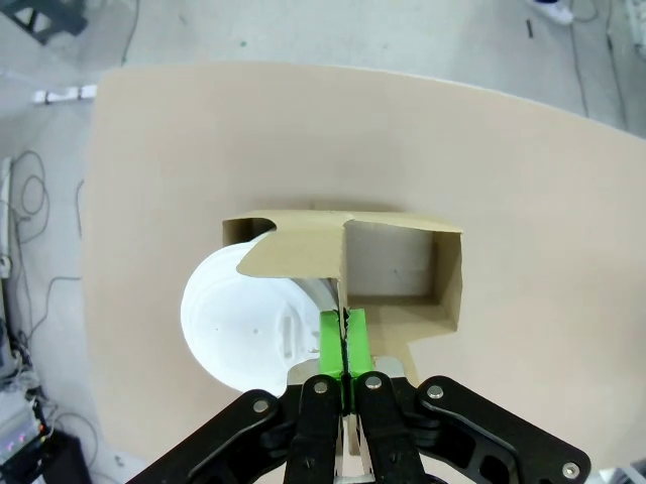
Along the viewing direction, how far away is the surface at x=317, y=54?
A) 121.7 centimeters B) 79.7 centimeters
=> A
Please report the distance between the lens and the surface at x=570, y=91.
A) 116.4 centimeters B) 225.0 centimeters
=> A
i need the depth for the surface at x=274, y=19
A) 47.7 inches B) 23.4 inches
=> A
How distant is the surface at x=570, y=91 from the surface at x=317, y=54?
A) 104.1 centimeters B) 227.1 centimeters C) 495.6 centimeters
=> A
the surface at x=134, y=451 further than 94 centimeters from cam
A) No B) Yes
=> A
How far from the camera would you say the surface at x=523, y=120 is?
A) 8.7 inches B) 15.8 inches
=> B
